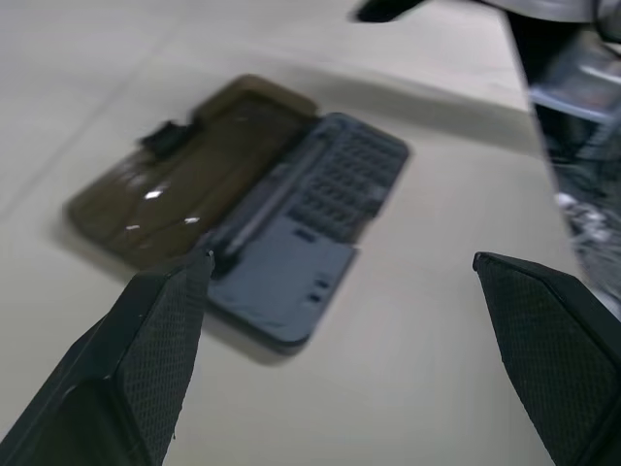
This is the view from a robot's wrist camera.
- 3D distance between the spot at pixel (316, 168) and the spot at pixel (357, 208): 4.4 cm
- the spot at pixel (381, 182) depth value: 28.6 cm
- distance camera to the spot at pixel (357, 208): 26.6 cm
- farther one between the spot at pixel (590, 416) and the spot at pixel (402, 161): the spot at pixel (402, 161)
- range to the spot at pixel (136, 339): 6.0 cm
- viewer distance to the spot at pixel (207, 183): 26.3 cm
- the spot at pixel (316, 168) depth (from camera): 28.1 cm
